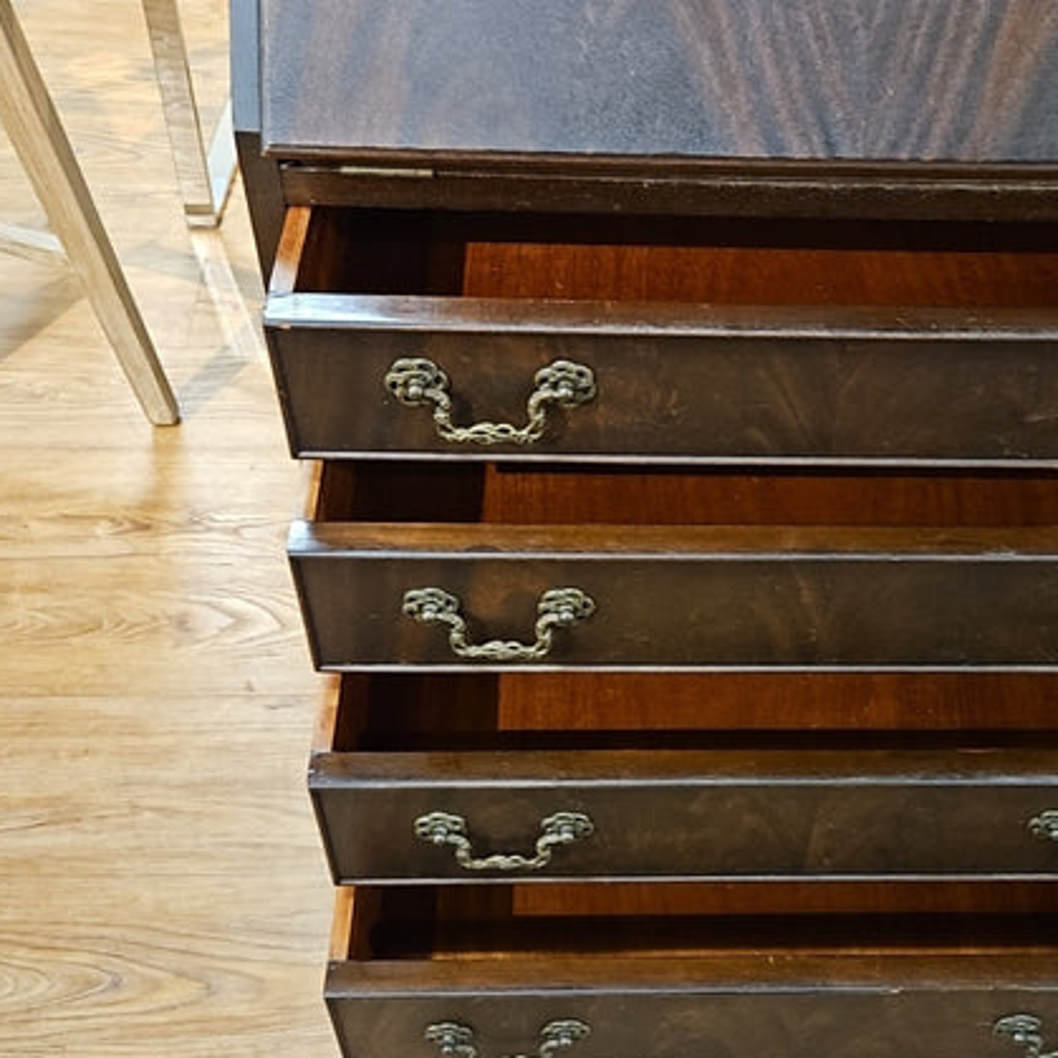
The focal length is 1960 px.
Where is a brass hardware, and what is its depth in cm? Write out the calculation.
Location: (491, 433)
Opposite edges: (387, 392), (594, 397)
Span in the image = sqrt((594 - 387)^2 + (397 - 392)^2) = 207 px
Actual span: about 12.5 cm
Depth = focal length * actual span / span in the image = 1960 * 12.5 / 207 = 118.4 cm
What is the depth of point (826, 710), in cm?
149.4
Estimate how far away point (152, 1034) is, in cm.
169.5
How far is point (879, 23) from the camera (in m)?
1.201
